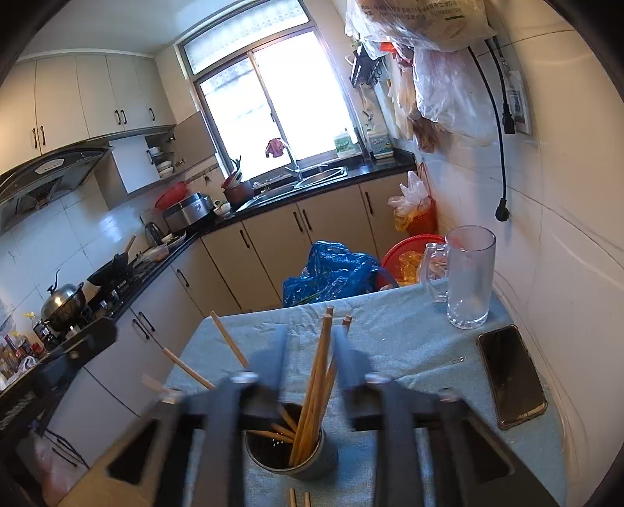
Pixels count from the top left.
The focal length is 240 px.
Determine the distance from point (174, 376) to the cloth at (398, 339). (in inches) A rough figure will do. Looks like 19 inches.
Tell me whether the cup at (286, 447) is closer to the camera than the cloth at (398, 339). yes
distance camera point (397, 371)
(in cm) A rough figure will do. Its depth is about 32 centimetres.
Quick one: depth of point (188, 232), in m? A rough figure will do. Somewhere near 1.51 metres.
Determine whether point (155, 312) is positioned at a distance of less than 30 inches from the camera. no
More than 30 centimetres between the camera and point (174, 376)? yes
